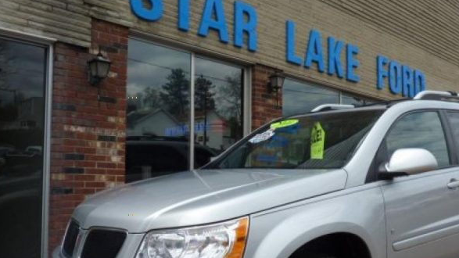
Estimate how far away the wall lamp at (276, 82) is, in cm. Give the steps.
Endpoints: (276, 72), (276, 93)
Real size ≈ 32.5 cm
Size in the image = 93 − 72 = 21 px
Focal length ≈ 480 px
Distance = focal length × real size ÷ size in the image = 480 × 32.5 ÷ 21 = 742.9 cm
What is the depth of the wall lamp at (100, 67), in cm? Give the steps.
Endpoints: (98, 52), (98, 84)
Real size ≈ 33.6 cm
Size in the image = 84 − 52 = 32 px
Distance = focal length × real size ÷ size in the image = 480 × 33.6 ÷ 32 = 504.0 cm
